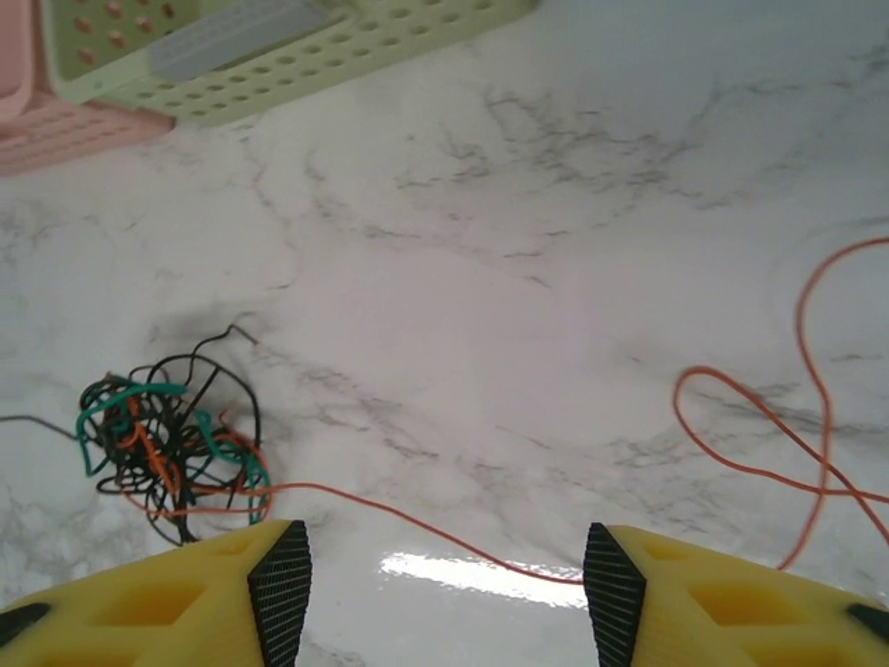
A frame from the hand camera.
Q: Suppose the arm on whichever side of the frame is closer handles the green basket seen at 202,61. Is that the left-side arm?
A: yes
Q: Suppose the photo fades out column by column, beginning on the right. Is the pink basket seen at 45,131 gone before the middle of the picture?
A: no
